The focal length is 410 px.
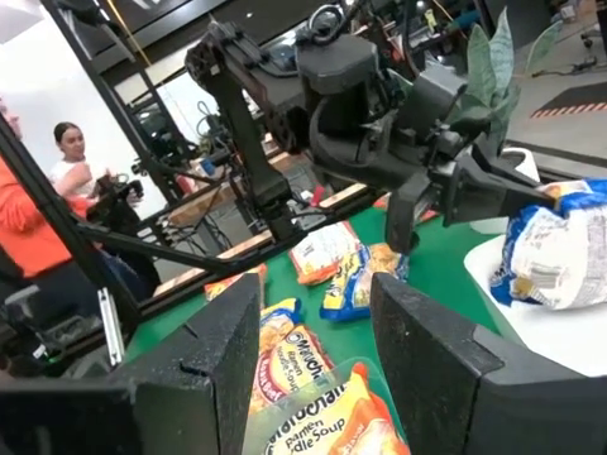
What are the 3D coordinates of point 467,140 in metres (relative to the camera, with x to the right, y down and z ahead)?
(0.138, -0.073, 0.349)

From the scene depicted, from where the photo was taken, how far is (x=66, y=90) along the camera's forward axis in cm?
234.0

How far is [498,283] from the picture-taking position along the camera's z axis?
1.053ft

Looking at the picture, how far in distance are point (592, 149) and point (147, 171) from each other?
252.0 cm

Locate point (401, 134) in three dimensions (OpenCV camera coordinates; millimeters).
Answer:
(80, -77, 338)

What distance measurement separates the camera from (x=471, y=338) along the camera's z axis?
0.232 feet

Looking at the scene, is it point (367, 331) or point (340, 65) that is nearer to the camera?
point (340, 65)

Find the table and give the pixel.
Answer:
(177, 316)

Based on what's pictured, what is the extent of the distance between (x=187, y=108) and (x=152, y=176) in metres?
1.24

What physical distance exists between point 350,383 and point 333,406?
2.2 centimetres

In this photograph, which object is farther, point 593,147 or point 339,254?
point 593,147

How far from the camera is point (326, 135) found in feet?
1.21

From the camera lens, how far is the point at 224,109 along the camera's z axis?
64.2 cm

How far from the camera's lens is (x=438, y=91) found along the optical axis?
0.32m

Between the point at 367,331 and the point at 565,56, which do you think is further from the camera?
the point at 565,56

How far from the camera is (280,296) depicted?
0.65 m

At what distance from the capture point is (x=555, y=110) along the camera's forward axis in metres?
3.09

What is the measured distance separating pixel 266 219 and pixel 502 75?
478 millimetres
